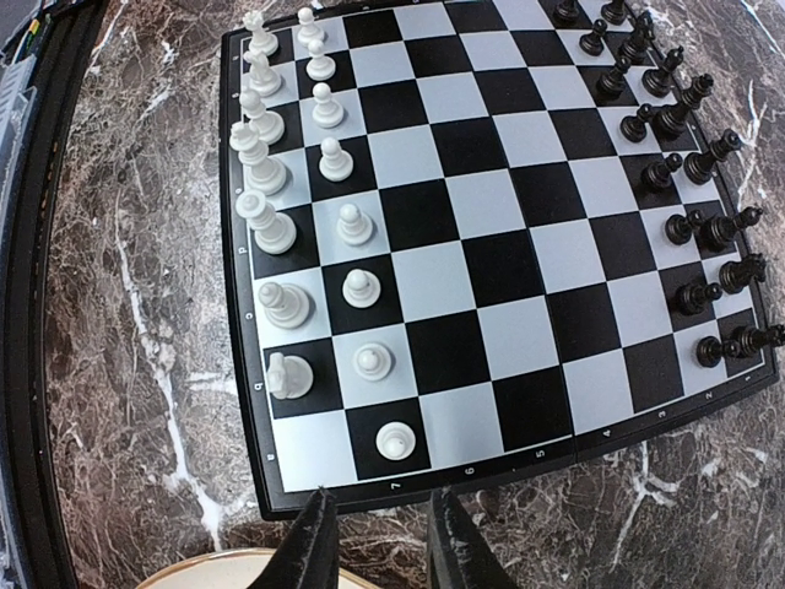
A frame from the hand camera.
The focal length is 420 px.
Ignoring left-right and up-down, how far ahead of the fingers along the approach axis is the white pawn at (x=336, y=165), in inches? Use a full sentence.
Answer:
The approach depth from the fingertips to the white pawn at (x=336, y=165) is about 5.2 inches.
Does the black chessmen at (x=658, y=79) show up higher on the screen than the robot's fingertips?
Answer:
Yes.
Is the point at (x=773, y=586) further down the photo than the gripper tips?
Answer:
Yes.
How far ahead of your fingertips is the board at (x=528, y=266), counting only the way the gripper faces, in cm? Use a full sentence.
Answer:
The approach-axis offset between the TCP and the board at (x=528, y=266) is 10.6 centimetres.
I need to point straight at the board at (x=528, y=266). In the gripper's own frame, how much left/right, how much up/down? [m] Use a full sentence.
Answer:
The alignment correction needed for the board at (x=528, y=266) in the tool frame is 0.065 metres to the right and 0.021 metres up.
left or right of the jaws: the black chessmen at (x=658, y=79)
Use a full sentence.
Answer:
Measured against the claw, the black chessmen at (x=658, y=79) lies right.
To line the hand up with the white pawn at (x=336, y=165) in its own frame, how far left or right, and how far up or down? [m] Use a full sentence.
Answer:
The in-plane displacement from the gripper axis to the white pawn at (x=336, y=165) amounts to 0.021 metres to the left and 0.061 metres up.
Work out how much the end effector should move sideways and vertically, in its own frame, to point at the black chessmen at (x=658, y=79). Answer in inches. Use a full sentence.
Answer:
In gripper coordinates, pointing the fingers straight at the black chessmen at (x=658, y=79) calls for a shift of 6.4 inches to the right and 4.8 inches up.
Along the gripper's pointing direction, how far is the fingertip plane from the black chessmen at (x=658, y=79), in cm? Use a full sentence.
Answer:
Projected onto the approach axis, the distance from the fingertips to the black chessmen at (x=658, y=79) comes to 16.3 centimetres.
